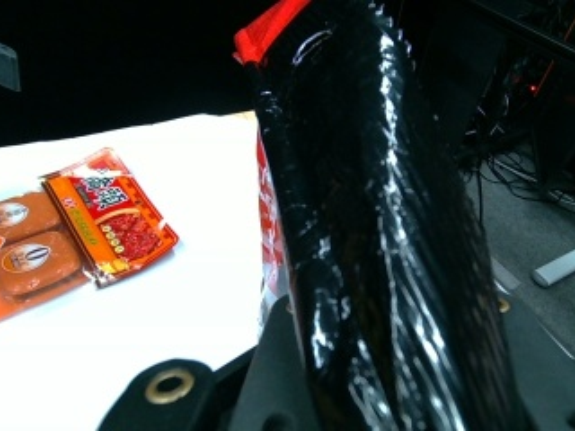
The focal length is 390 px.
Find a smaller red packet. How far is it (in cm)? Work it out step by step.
Position in the image: (124, 234)
Edges: (75, 233), (144, 195)
Size in pixels = sqrt((144 - 75)^2 + (233 - 195)^2) = 79 px
Physical size: about 8.3 cm
Depth = focal length * physical size / size in pixels = 390 * 8.3 / 79 = 41.0 cm
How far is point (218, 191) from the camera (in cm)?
50.2
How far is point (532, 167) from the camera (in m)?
1.94
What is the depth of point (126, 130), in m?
0.55
